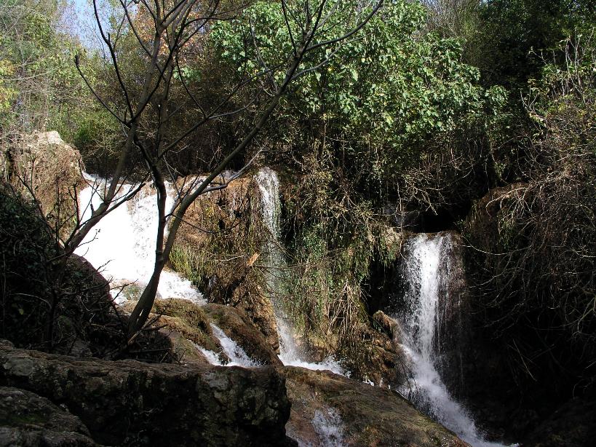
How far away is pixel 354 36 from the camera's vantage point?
10.5 meters

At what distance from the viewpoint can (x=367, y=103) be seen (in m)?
10.8

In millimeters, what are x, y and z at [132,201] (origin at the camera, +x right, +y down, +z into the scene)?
(-3407, -458, 11781)

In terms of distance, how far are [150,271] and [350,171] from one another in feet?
15.1

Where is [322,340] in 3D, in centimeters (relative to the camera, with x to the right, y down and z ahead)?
(46, 215, 1054)

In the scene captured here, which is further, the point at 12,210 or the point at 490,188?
the point at 490,188

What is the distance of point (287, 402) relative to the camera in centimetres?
340

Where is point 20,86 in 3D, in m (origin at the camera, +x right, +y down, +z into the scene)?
(-7.19, -3.56, 14.81)

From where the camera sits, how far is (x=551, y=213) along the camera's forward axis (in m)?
7.91

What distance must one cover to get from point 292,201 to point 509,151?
14.6ft

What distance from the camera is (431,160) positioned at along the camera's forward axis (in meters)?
12.4

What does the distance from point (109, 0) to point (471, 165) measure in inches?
617

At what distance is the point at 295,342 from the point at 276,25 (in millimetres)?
5858

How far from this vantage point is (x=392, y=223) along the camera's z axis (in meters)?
12.5

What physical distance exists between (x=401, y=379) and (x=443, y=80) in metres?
6.45

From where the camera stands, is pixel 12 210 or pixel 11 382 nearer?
pixel 11 382

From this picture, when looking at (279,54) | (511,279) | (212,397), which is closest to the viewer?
(212,397)

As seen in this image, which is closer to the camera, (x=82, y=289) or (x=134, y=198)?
(x=82, y=289)

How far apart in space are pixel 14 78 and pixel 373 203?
8.87 m

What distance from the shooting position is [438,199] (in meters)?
12.4

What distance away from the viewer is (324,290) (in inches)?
425

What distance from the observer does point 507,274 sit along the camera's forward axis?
28.1 ft

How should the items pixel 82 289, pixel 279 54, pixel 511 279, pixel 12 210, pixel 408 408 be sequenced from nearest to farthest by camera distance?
1. pixel 82 289
2. pixel 12 210
3. pixel 408 408
4. pixel 511 279
5. pixel 279 54
